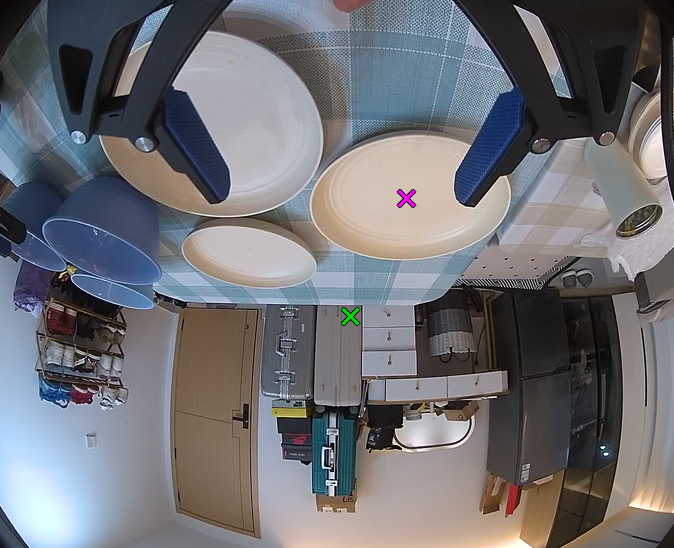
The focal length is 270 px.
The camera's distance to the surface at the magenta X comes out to 0.32 m.
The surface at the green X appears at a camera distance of 2.17 m.
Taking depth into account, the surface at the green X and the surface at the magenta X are 1.90 m apart.
